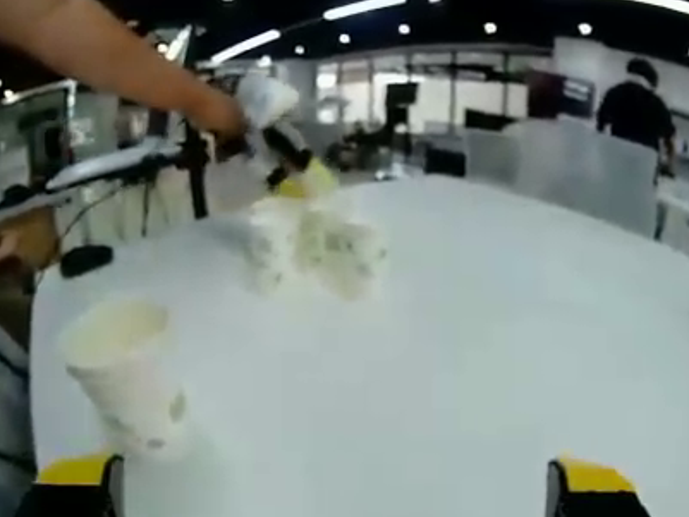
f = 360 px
Input: From the camera, how far is the point at (478, 468)? Roughly is fine.
Output: 188 millimeters
Input: Report the depth value at the point at (79, 59). Roughly is fine.
Output: 286 millimeters
Input: Let me know the depth of the point at (299, 492). Roughly is fine.
Output: 174 millimeters
Input: Work out how far the point at (329, 127) is from the camera's viewpoint. Roughly is fine.
Output: 5396 millimeters
